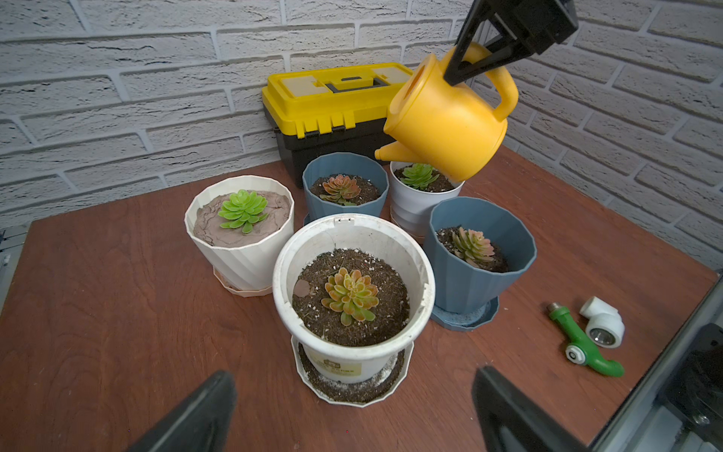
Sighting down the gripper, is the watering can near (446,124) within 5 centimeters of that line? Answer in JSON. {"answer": false}
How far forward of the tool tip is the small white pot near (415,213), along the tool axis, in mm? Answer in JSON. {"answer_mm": 346}
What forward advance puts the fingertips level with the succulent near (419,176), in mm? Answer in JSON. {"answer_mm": 381}
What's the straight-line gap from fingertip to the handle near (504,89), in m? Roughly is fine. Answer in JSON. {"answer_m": 0.30}
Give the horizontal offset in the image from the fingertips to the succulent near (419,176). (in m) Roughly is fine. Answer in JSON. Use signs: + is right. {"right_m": 0.11}
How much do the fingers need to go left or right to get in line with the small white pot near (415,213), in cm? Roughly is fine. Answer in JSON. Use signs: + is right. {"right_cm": 10}
